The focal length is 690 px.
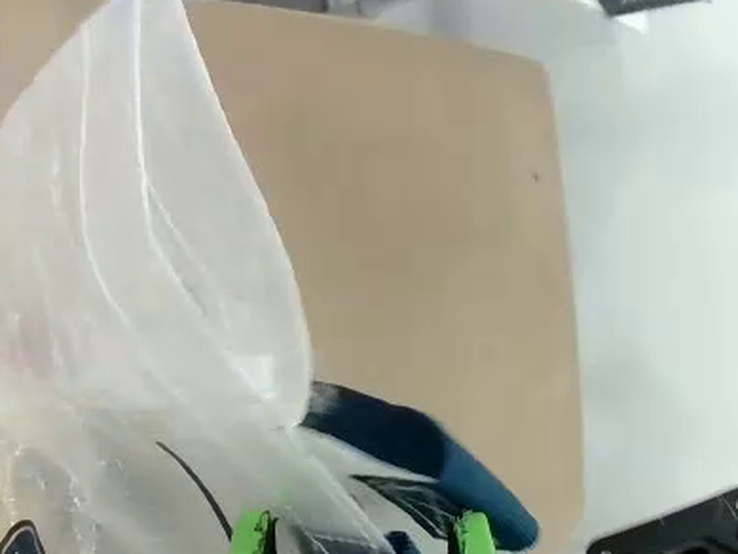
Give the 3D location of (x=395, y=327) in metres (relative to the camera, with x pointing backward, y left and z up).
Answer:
(-0.576, -0.022, -0.042)

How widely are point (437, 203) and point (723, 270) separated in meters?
0.782

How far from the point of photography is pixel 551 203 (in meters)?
0.793

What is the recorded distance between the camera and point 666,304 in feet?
4.001

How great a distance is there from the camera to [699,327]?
3.857ft

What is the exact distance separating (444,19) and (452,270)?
3.550 ft

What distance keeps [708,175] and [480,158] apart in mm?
699

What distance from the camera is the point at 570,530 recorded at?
813 mm

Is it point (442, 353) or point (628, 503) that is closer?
point (442, 353)

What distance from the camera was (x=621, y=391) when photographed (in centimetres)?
128.1

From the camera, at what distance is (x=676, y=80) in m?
1.186

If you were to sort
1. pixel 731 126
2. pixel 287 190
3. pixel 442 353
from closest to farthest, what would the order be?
pixel 287 190
pixel 442 353
pixel 731 126

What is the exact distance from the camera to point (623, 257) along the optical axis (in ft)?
4.186

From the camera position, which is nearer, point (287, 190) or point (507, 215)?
point (287, 190)

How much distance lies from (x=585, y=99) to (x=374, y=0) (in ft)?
1.658

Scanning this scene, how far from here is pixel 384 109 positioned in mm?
586

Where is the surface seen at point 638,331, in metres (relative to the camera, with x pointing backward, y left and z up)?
(-1.256, -0.519, -0.096)

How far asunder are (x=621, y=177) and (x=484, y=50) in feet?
2.221

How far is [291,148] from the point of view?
0.507 m

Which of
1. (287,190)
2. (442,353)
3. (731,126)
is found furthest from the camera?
(731,126)

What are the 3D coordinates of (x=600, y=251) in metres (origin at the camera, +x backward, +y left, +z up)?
(-1.308, -0.455, 0.057)

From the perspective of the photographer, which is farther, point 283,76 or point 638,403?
point 638,403

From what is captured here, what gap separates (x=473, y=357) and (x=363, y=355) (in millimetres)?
154
